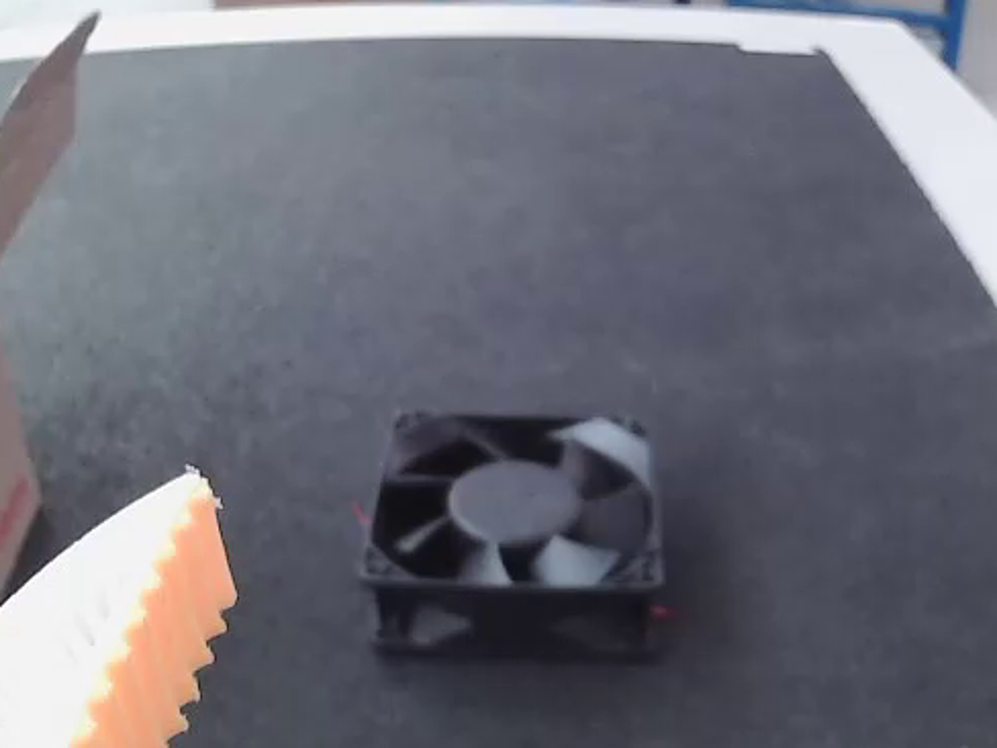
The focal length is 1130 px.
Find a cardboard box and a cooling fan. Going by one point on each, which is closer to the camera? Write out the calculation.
Cardboard box: at (3, 166), depth ≈ 31.9 cm
Cooling fan: at (515, 524), depth ≈ 35.2 cm
Depths: 31.9 < 35.2
Closer to the camera: cardboard box
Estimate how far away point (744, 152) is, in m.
0.72
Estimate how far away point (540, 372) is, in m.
0.48
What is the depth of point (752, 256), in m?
0.59
